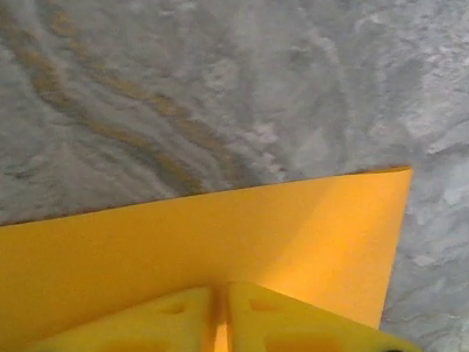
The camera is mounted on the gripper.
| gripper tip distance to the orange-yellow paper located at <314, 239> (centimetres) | 3 |
